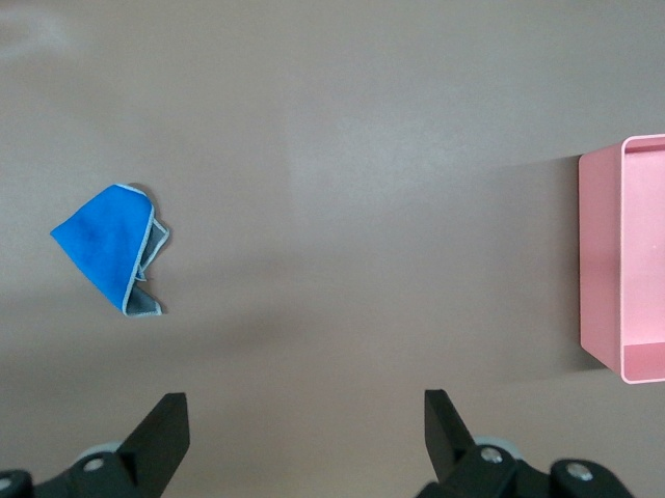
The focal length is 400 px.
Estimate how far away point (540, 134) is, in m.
0.585
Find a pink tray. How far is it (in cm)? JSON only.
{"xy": [621, 175], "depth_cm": 49.8}
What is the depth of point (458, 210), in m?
0.597
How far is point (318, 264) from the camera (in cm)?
60.4
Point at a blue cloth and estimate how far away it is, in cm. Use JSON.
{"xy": [111, 238], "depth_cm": 58.1}
